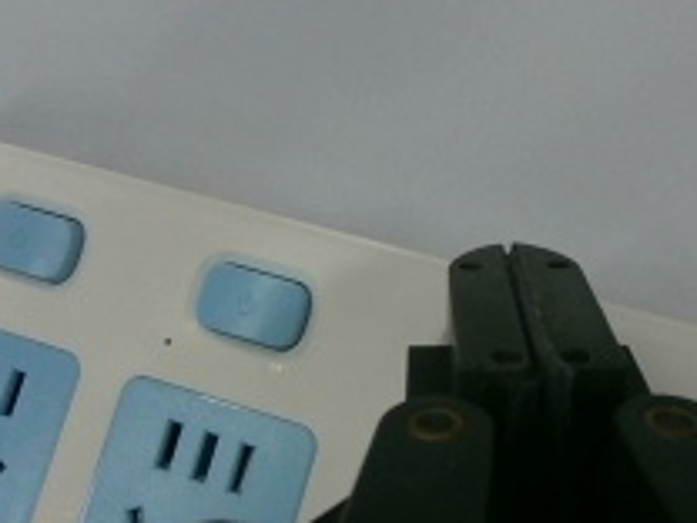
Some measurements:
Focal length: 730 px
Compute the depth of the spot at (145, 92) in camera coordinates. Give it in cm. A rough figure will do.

17 cm

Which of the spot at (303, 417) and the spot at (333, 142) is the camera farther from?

The spot at (333, 142)

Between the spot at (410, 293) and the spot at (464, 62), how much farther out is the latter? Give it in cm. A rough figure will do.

4 cm

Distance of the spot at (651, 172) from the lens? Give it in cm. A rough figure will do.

14 cm

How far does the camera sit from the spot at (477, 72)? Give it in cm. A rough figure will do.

15 cm

